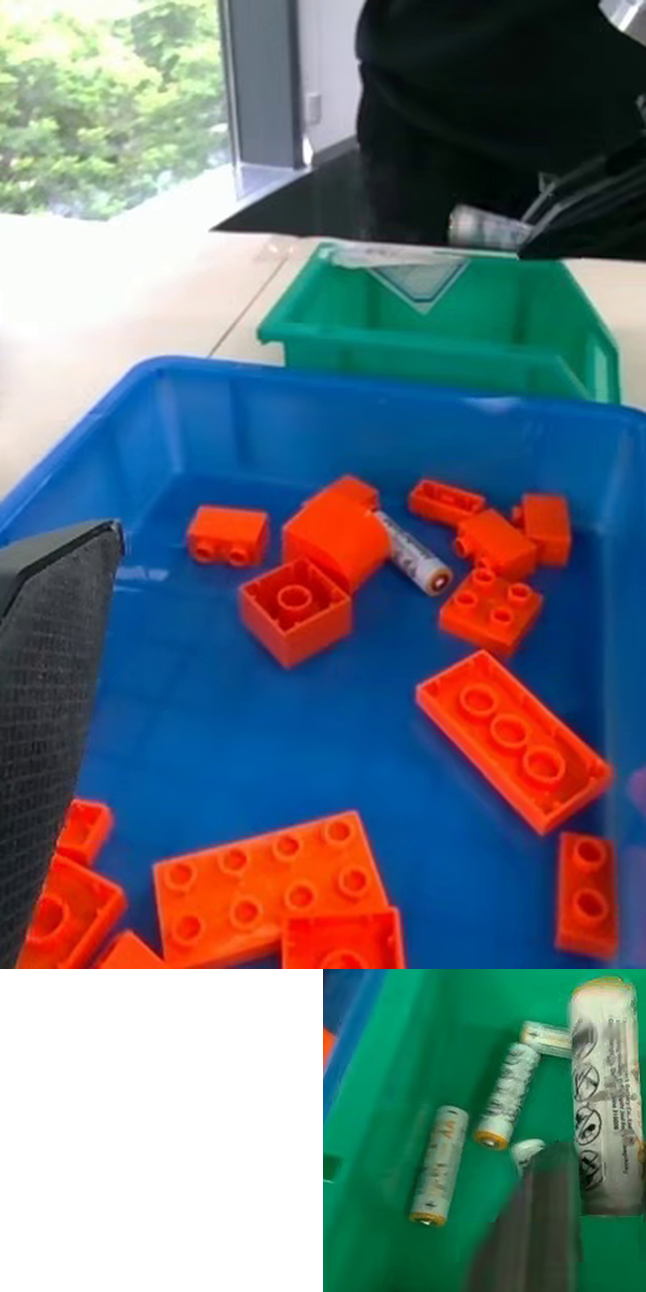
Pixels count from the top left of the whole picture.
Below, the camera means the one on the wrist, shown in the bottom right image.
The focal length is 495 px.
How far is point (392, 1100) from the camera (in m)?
0.14
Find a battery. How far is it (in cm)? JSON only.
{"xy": [605, 1104], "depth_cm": 10.5}
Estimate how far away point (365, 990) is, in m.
0.16
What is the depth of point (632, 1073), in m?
0.11
